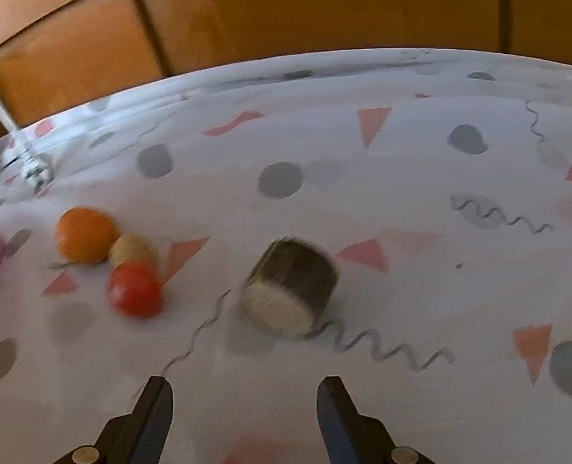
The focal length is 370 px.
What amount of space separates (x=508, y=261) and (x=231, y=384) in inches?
5.90

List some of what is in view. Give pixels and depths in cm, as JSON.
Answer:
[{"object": "tomato", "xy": [135, 290], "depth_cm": 16.4}, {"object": "stubby cylinder", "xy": [291, 291], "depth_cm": 14.2}, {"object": "small yellowish fruit", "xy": [132, 252], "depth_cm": 18.7}]

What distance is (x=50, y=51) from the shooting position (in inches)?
13.70

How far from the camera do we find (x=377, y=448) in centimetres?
7.5

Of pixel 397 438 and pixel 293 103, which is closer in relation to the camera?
pixel 397 438

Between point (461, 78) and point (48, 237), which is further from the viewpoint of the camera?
point (461, 78)

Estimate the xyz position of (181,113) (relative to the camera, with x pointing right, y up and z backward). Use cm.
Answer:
(-9.8, 11.8, -33.9)

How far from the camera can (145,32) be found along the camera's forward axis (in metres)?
0.349

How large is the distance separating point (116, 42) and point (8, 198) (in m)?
0.214

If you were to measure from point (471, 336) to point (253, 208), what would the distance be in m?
0.143

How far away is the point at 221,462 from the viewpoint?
0.384 feet

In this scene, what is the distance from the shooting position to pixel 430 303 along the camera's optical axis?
0.519 feet

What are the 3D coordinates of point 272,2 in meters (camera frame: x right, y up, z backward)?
(-0.006, 0.240, -0.329)

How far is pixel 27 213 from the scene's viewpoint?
0.259m

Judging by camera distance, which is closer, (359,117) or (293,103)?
(359,117)

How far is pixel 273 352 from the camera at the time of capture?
15.3 centimetres

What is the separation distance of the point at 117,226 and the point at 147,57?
244mm

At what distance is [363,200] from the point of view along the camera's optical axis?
214 mm
